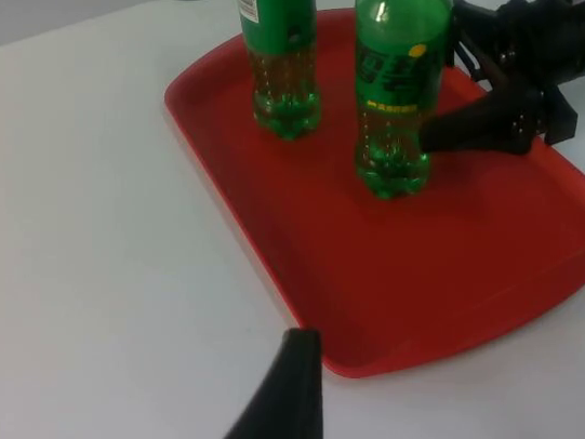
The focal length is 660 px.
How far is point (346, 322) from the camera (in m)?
0.460
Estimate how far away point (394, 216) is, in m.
0.523
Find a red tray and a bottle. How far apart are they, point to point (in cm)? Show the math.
Red tray: at (406, 282), depth ~ 48.1 cm
Bottle: at (403, 0), depth ~ 40.4 cm
Offset across the image ~ 18.3 cm
Depth offset = 48.1 - 40.4 = 7.7 cm
Straight-line distance = sqrt(offset across the image**2 + depth offset**2) = sqrt(18.3**2 + 7.7**2) = 19.9 cm
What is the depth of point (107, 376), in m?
0.445
